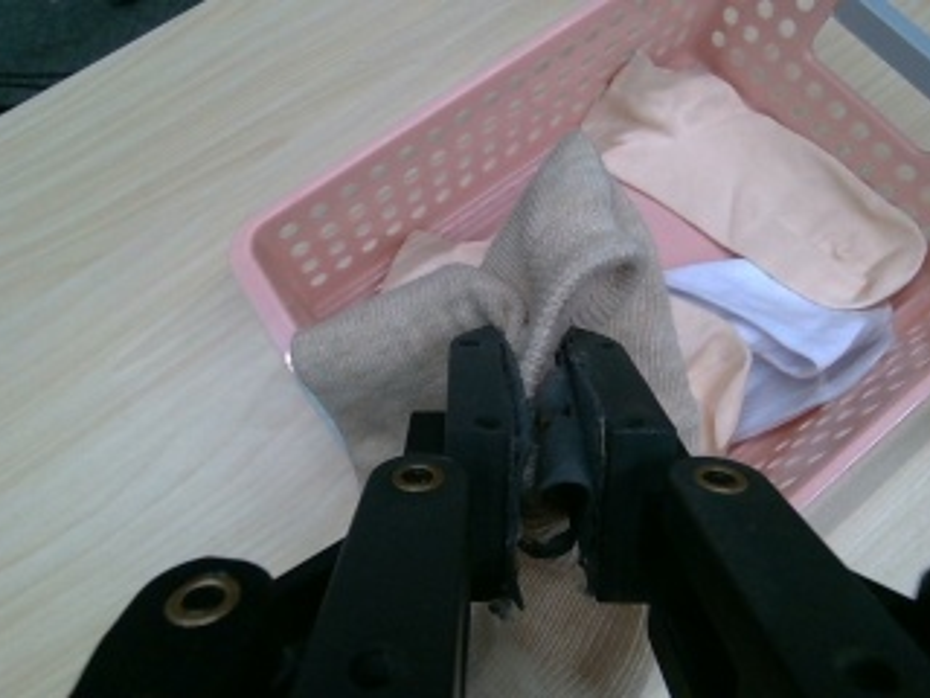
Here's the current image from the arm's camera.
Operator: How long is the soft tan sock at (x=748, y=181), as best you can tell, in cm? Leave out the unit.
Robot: 17.8
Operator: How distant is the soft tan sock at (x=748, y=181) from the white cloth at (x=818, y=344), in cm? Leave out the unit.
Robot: 10.7
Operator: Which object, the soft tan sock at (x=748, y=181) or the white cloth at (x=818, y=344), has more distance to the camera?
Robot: soft tan sock
